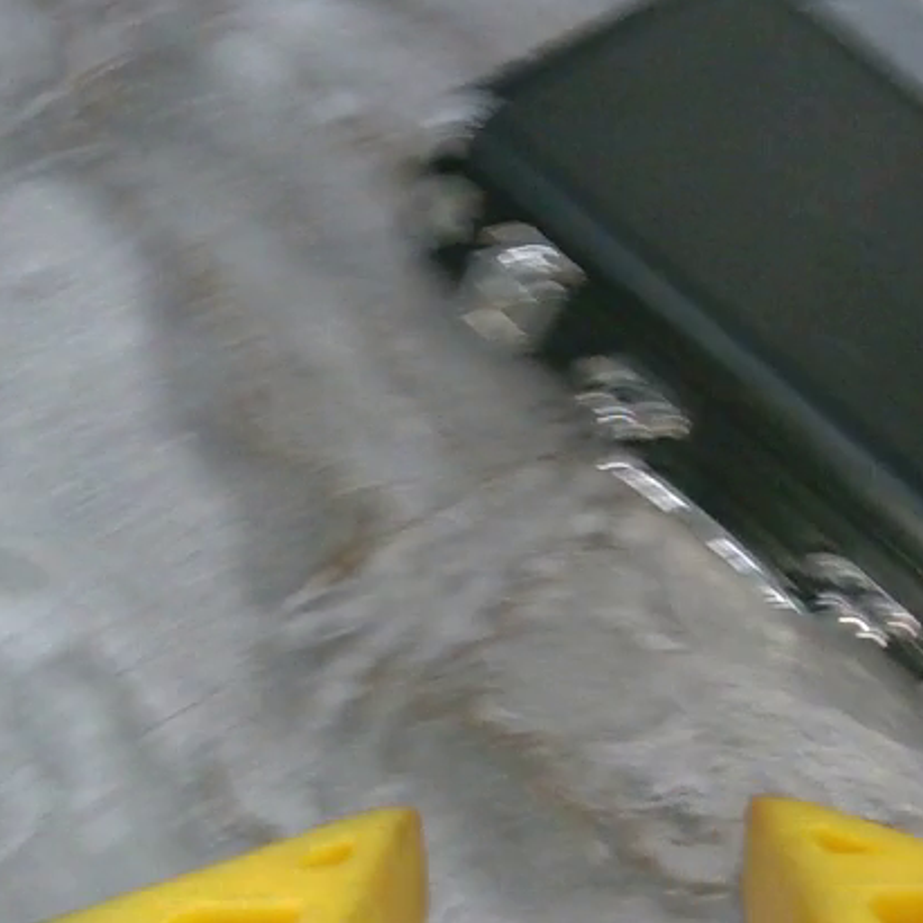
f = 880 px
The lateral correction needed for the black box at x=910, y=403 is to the right.
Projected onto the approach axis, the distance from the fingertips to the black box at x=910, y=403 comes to 18.5 cm.
